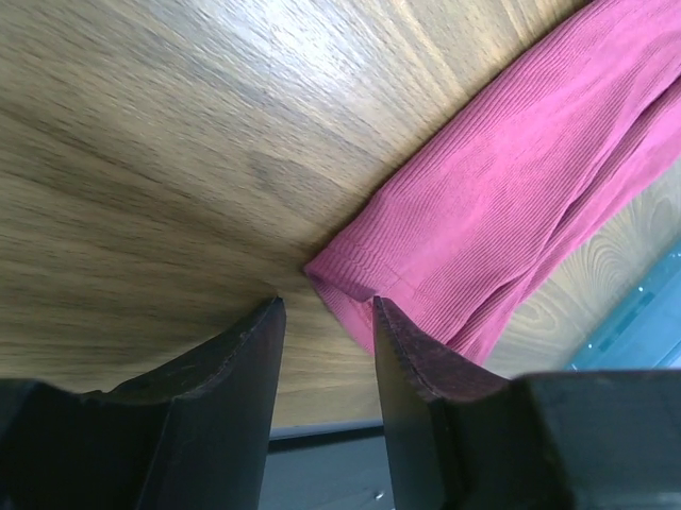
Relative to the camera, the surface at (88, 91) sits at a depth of eight centimetres.
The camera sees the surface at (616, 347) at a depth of fifty-eight centimetres.
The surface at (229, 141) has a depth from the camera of ten centimetres.
